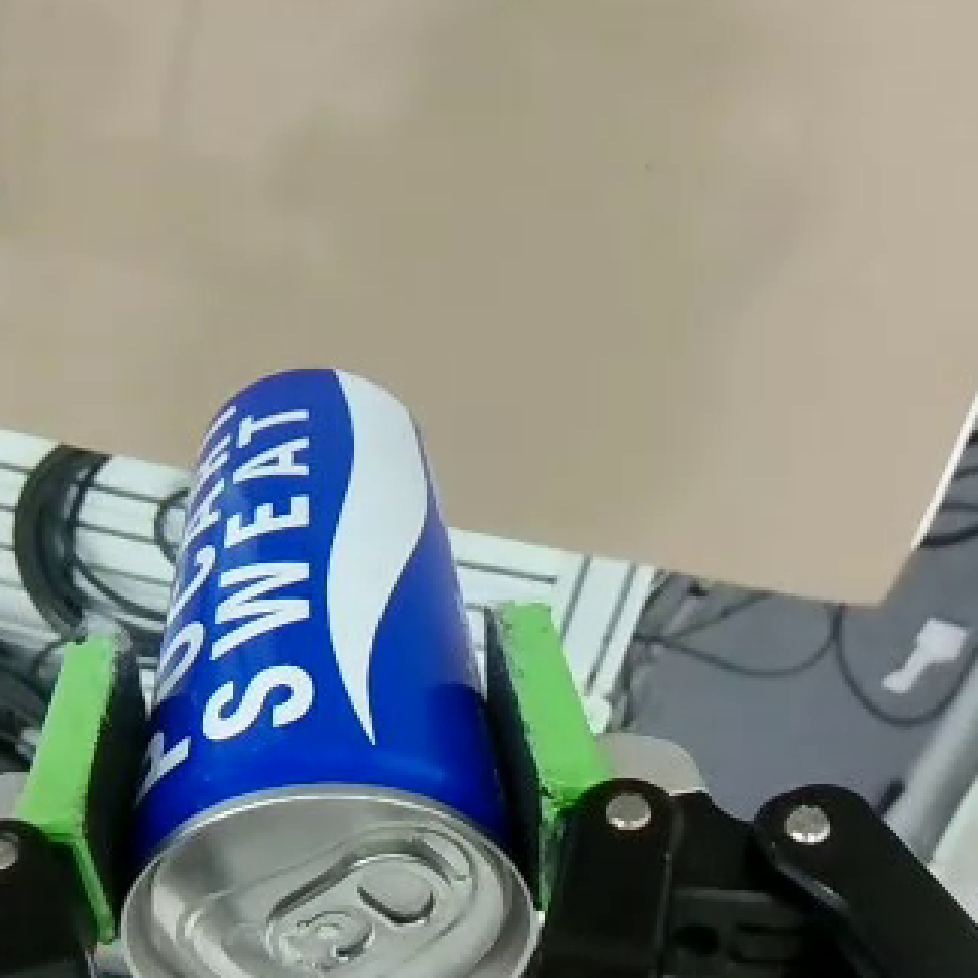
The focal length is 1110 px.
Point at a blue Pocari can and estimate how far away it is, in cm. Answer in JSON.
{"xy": [331, 900], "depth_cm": 11.1}
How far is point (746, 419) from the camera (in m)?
0.48
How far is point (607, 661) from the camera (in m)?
0.71
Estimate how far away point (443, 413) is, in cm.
48.7
